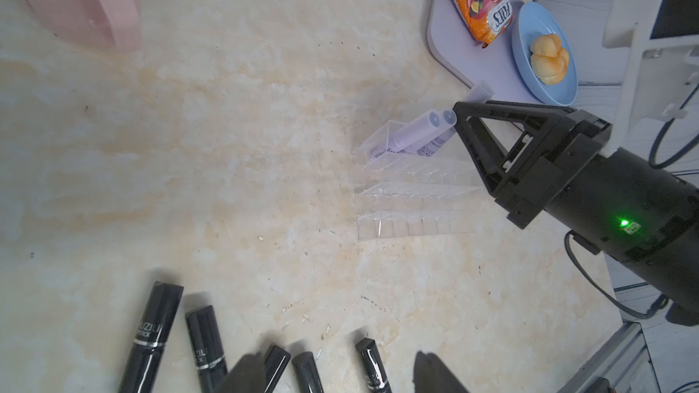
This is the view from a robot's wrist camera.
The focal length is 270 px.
How far from the camera would you say the organizer at 418,219 is?
A: 28.3 inches B: 13.1 inches C: 2.8 inches D: 6.0 inches
B
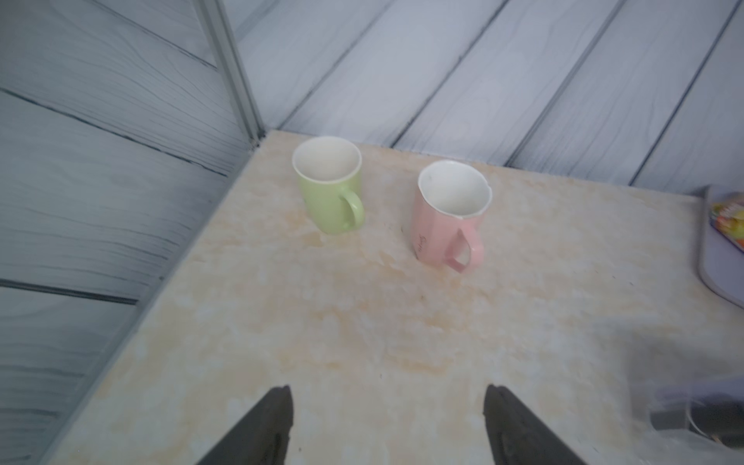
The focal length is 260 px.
How far from the camera would you say the organizer at 684,419 is?
A: 3.1 inches B: 15.0 inches C: 8.9 inches D: 5.2 inches
C
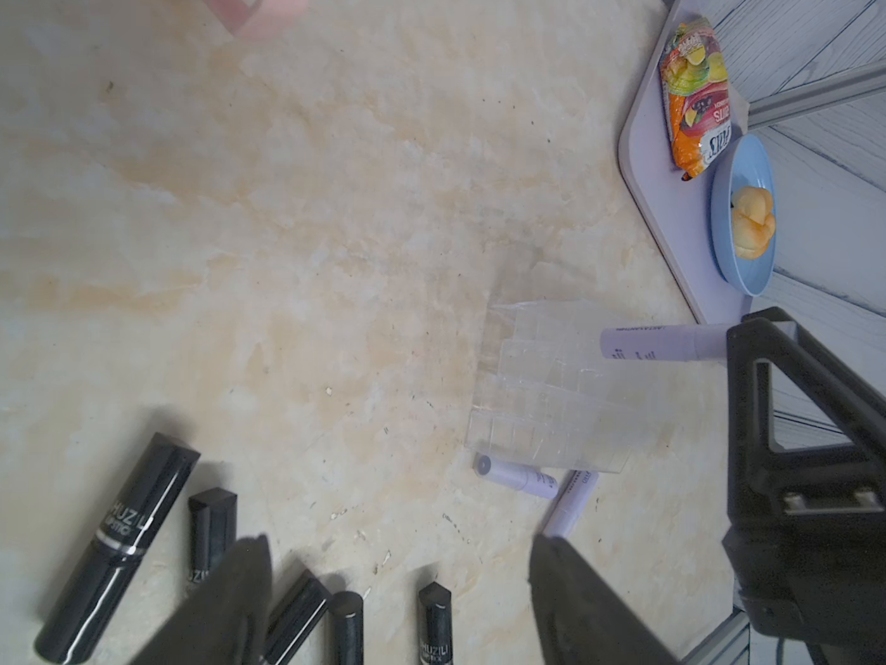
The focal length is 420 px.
How far from the camera would you say the black lipsticks at 118,537 is?
A: 1.5 inches B: 6.2 inches C: 12.8 inches D: 3.0 inches
B
